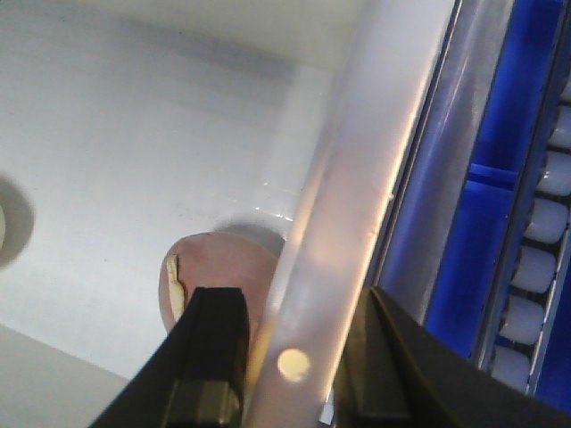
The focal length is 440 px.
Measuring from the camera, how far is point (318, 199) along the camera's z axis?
105 millimetres

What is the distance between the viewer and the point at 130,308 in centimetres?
31.3

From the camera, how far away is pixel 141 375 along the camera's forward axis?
81 mm

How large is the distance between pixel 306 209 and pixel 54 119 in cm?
31.4

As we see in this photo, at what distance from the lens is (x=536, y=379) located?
28.0cm

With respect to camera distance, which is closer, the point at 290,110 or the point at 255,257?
the point at 255,257

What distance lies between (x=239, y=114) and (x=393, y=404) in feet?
0.88

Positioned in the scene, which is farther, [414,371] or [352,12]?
[352,12]

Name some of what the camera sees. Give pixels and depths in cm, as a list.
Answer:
- pinkish-brown toy [215, 268]: 20.3 cm

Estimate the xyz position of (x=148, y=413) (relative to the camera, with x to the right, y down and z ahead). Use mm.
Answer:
(-22, 34, 71)

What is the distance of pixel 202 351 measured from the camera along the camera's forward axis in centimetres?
8.9

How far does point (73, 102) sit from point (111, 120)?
36 millimetres

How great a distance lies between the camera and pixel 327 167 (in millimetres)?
106

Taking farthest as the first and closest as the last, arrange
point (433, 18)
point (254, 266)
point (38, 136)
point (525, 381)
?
point (38, 136) > point (525, 381) > point (254, 266) > point (433, 18)

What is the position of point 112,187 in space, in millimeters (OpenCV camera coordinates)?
(-129, -10, 333)

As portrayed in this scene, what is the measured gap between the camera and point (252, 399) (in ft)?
0.32

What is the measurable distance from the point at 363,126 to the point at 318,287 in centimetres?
4.0

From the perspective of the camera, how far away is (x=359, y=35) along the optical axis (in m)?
0.12
